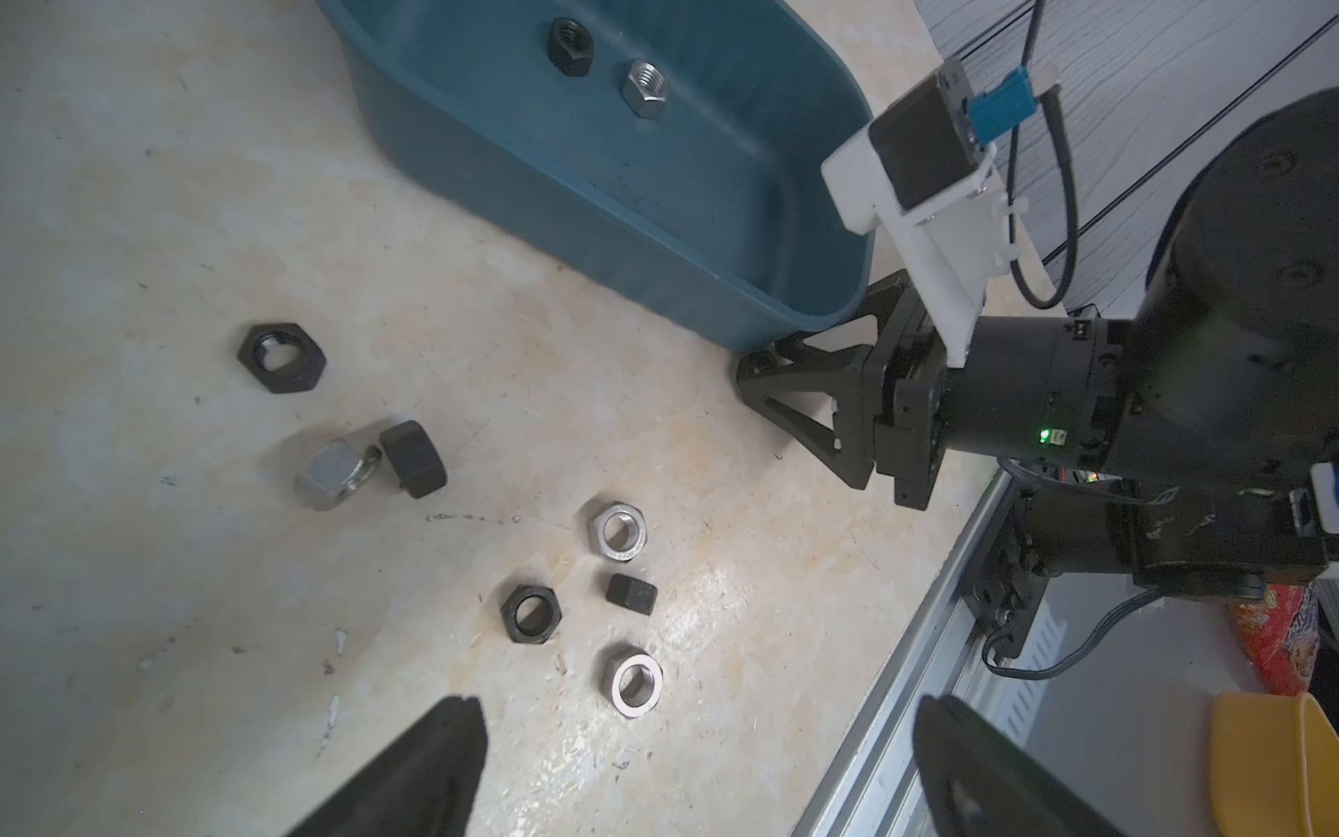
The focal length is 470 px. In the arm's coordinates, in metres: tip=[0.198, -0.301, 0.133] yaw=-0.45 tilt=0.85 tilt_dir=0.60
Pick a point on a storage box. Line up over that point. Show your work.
Storage box: pixel (652, 239)
Spot straight below the gripper: (551, 638)
Offset right in the image ~ 0.015 m
Offset up in the image ~ 0.138 m
Image right, in the arm's axes = (cos(yaw), sin(yaw)) = (cos(-0.45), sin(-0.45)) = (0.900, -0.435)
Image up, in the arm's axes = (-sin(yaw), cos(yaw)) = (0.435, 0.900)
Move = offset right * image right + offset up * image up = 0.015 * (0.900, -0.435) + 0.138 * (0.435, 0.900) = (0.074, 0.118) m
New position = tip + move = (0.198, -0.301) + (0.074, 0.118) = (0.272, -0.183) m
Length of the move = sqrt(0.074**2 + 0.118**2) = 0.139 m
Lined up already (within 0.02 m)? 0.139 >= 0.02, so no
